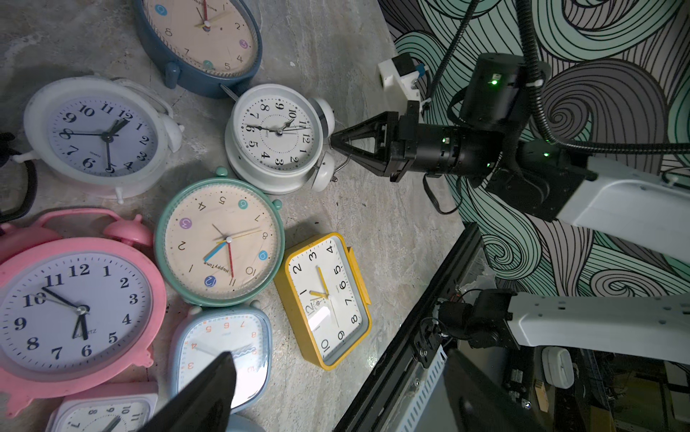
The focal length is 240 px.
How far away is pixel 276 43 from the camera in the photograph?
0.36m

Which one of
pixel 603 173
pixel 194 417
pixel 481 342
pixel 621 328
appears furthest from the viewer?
pixel 481 342

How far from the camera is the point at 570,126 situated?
0.49 m

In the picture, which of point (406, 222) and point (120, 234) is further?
point (406, 222)

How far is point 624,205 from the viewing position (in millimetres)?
224

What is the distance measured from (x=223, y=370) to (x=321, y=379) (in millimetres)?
300

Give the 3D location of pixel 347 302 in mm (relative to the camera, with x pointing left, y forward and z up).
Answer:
(-10, 362, -115)

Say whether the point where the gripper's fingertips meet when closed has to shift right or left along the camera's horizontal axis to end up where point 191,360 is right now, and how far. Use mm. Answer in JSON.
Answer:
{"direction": "left", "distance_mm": 140}

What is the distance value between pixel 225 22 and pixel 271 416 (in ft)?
1.47

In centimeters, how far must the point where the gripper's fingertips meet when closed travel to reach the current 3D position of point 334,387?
30.4

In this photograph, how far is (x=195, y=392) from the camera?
0.231 ft

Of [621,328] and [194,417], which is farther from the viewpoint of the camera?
[621,328]

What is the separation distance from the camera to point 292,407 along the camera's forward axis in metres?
0.31

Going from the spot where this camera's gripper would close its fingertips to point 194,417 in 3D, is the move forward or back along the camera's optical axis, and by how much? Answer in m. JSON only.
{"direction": "back", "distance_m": 0.029}

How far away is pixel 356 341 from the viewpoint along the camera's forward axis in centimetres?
34.1

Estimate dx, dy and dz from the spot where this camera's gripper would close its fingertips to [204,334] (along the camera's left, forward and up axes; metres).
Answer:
(0.132, 0.139, -0.053)

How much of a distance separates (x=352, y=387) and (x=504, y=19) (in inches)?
26.83

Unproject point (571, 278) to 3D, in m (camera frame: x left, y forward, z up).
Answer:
(-0.590, 0.613, -0.136)

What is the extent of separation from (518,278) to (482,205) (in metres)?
0.24

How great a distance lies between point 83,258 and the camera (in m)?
0.19

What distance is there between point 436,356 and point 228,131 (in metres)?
0.51

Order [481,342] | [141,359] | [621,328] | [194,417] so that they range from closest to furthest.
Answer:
[194,417] < [141,359] < [621,328] < [481,342]

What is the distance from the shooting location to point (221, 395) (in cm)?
8.1

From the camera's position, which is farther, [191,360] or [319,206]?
[319,206]

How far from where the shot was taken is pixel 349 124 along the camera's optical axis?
43.0 centimetres

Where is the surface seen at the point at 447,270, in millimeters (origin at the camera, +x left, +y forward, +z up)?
(-245, 551, -107)

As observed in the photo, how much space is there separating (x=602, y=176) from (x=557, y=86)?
1.230 ft
